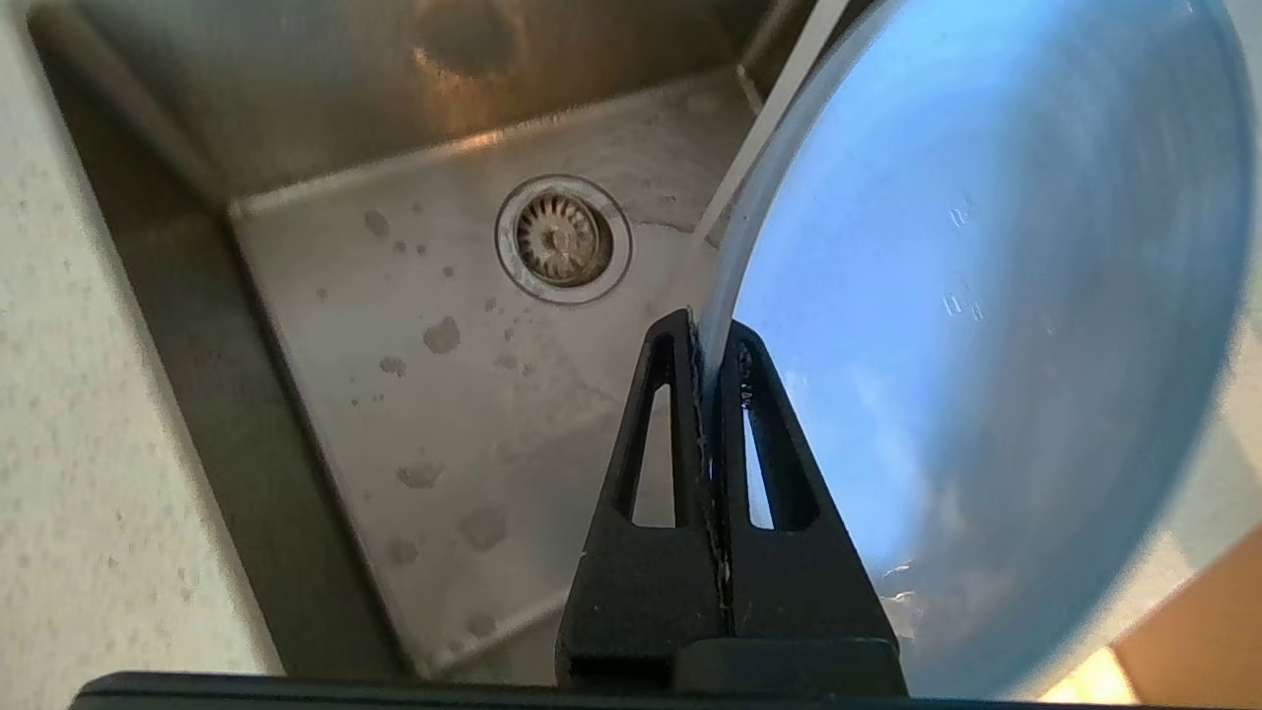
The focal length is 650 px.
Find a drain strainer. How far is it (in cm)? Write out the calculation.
Location: (563, 233)
Edges: (496, 240), (629, 240)
Size in pixels = 629 - 496 = 133 px
Actual size ≈ 11.8 cm
Distance from the camera = focal length × actual size / size in pixels = 650 × 11.8 / 133 = 57.7 cm
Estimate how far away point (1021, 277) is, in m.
0.191
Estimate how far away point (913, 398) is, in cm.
18.5
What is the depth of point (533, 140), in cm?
58.4
